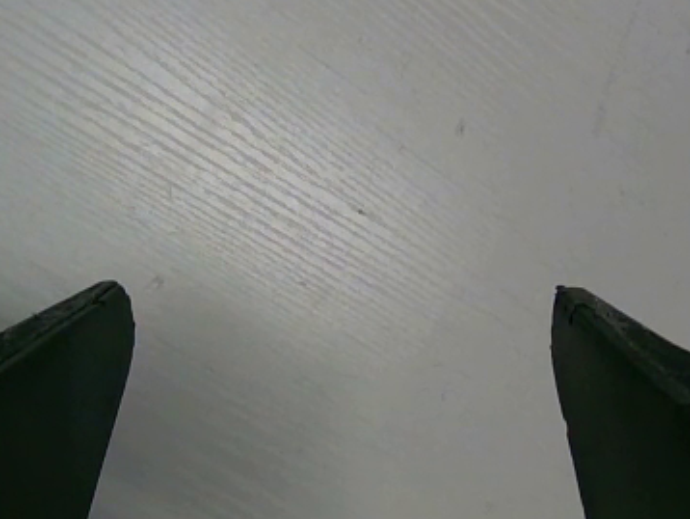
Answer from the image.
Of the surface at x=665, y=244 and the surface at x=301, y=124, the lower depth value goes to the surface at x=301, y=124.
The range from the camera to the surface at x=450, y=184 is 28.3 centimeters.
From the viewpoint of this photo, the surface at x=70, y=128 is 23.8 centimeters away.
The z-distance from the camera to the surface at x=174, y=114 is 24.9 centimeters.
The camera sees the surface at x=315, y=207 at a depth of 26.6 centimeters.
